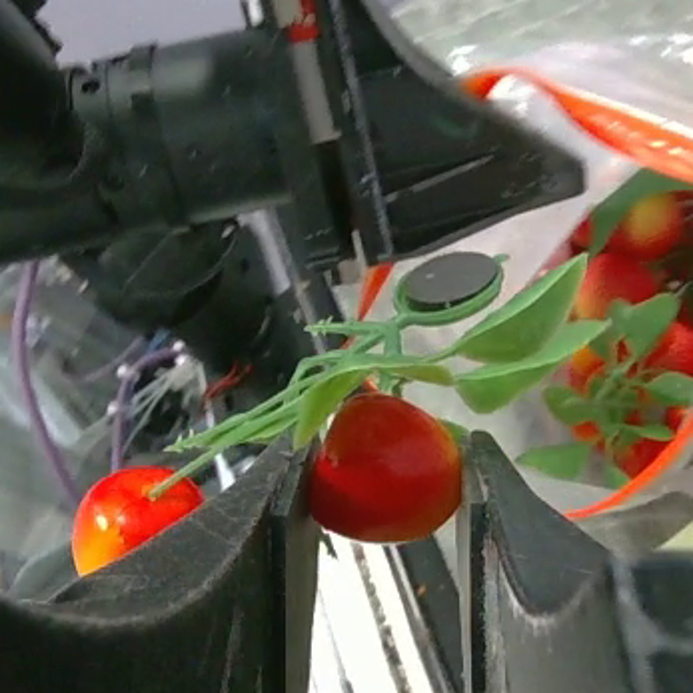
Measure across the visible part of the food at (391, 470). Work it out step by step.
Actual size ≈ 2.3 cm
Endpoints: (360, 539), (419, 410)
Size in the image = √((419 - 360)² + (539 - 410)²) = 142 px
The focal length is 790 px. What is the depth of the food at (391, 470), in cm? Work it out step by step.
Depth = focal length × actual size / size in the image = 790 × 2.3 / 142 = 12.8 cm
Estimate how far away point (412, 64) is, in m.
0.234
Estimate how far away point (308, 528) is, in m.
0.106
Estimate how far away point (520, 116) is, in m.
0.261
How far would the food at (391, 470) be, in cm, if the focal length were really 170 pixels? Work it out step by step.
Depth = focal length × actual size / size in the image = 170 × 2.3 / 142 = 2.8 cm
